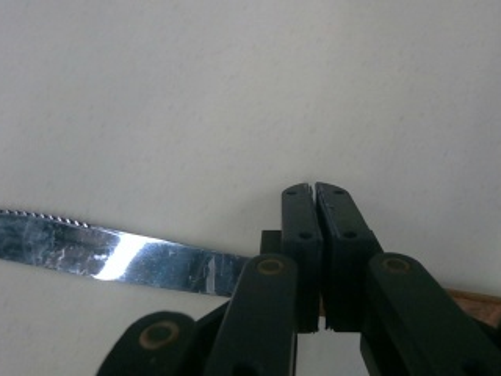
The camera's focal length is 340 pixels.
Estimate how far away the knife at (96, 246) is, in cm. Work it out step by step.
Physical size ≈ 1.5 cm
Endpoints: (90, 276), (100, 227)
Apparent size = √((100 - 90)² + (276 - 227)²) = 50 px
Depth = focal length × physical size / apparent size = 340 × 1.5 / 50 = 10.2 cm
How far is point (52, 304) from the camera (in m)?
0.099
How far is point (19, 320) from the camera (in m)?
0.099
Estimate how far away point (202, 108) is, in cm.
10.2
